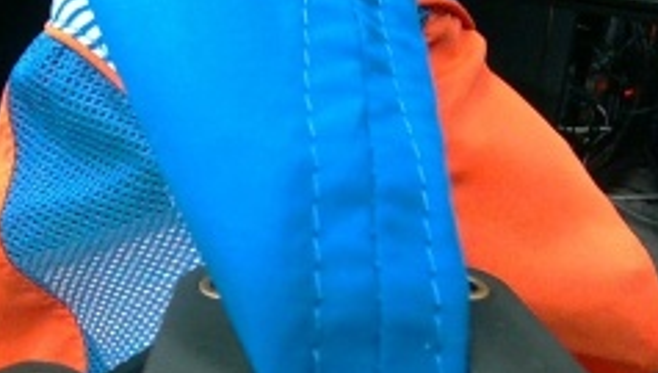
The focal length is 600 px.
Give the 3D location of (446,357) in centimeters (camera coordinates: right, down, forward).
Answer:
(1.3, 1.9, 6.9)

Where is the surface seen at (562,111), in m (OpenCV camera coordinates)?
(0.661, -0.216, 1.819)

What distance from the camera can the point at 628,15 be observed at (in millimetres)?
1098

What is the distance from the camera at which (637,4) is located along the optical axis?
108.3cm

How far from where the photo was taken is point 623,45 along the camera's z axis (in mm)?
1985

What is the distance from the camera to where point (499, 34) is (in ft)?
5.49

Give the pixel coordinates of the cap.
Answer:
(313, 150)

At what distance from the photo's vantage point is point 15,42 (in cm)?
122.4

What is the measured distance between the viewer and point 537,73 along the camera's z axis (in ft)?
5.35

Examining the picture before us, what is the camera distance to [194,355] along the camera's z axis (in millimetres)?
69

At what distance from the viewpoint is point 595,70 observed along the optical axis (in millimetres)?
2009
